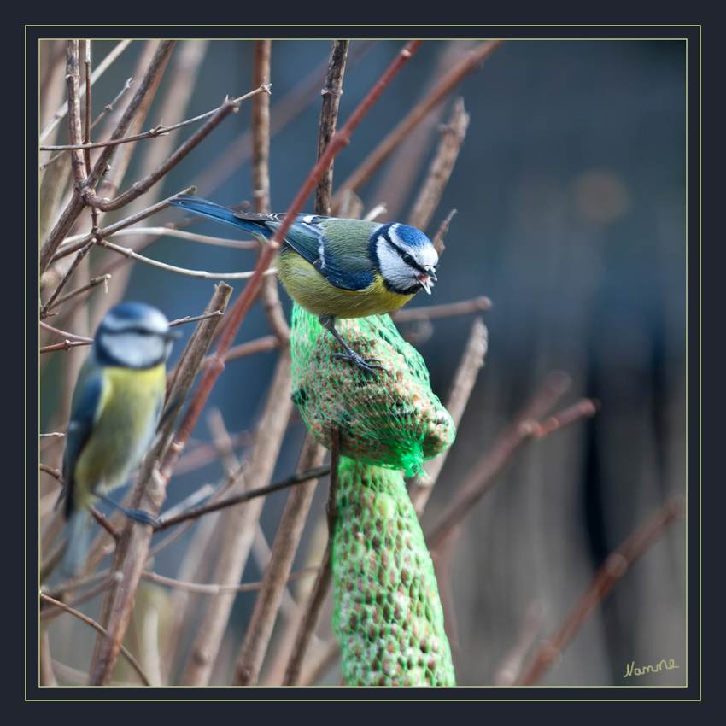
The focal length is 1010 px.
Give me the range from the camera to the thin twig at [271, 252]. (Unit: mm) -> 423 millimeters
